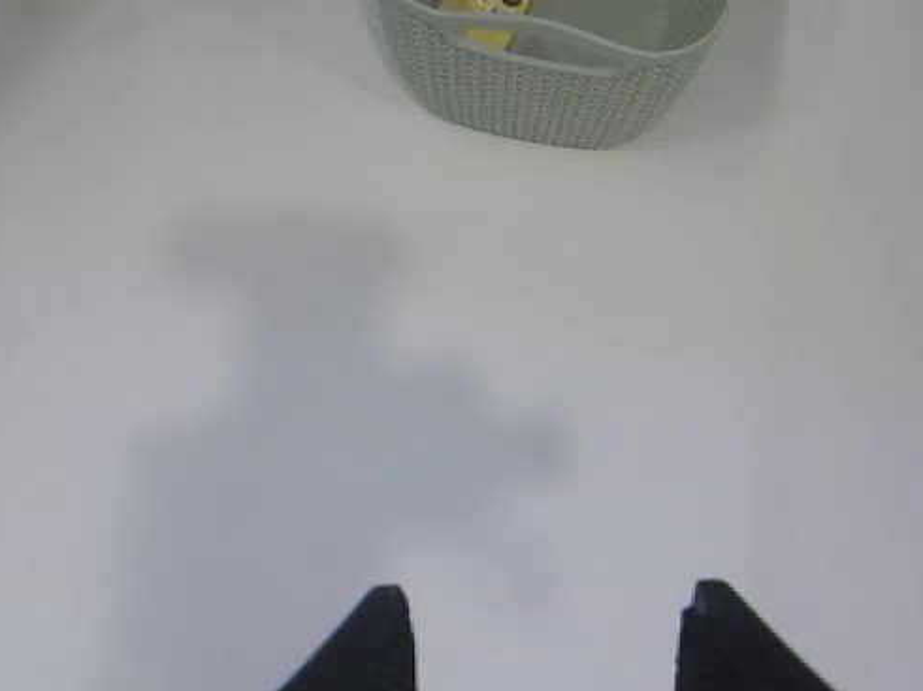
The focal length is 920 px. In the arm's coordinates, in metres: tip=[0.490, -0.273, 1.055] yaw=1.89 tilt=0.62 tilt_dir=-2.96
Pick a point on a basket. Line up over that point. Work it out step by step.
Basket: at (592, 70)
Going straight down, the gripper lands at: (466, 601)
Offset right in the image ≈ 0.046 m
Offset up in the image ≈ 0.210 m
Image right, in the arm's axes = (cos(yaw), sin(yaw)) = (cos(1.89), sin(1.89)) = (-0.314, 0.949)
Image up, in the arm's axes = (-sin(yaw), cos(yaw)) = (-0.949, -0.314)
Move = offset right × image right + offset up × image up = 0.046 × (-0.314, 0.949) + 0.210 × (-0.949, -0.314) = (-0.214, -0.022) m
Goal = tip + move = (0.490, -0.273) + (-0.214, -0.022) = (0.276, -0.295) m
Distance to move = √((-0.214)² + (-0.022)²) = 0.215 m
Already lined up (within 0.02 m)? 0.215 ≥ 0.02, so no
